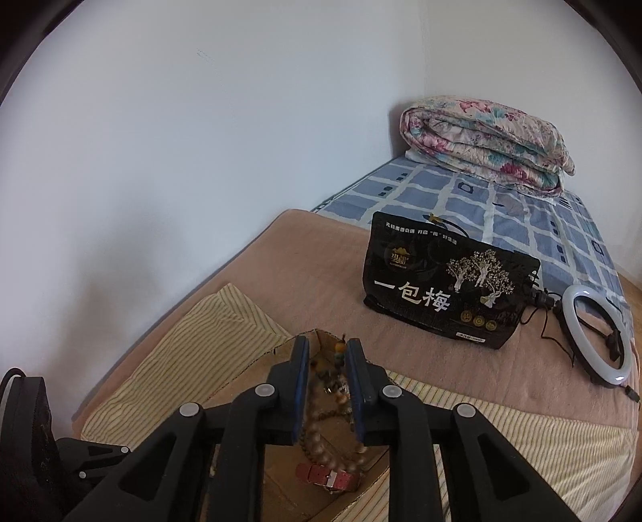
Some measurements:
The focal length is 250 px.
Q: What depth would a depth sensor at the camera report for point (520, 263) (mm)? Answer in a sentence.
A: The image puts point (520, 263) at a depth of 228 millimeters.
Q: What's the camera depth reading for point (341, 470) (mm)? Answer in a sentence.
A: Measured from the camera, point (341, 470) is 176 millimeters away.
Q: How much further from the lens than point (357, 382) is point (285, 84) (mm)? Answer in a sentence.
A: Depth-wise, point (285, 84) exceeds point (357, 382) by 335 millimeters.
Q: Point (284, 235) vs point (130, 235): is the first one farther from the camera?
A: yes
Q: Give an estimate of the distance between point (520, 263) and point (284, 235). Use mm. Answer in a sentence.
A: The Euclidean distance from point (520, 263) to point (284, 235) measures 450 millimeters.
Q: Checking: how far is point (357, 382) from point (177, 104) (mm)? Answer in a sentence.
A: The vector from point (357, 382) to point (177, 104) has a length of 453 millimeters.
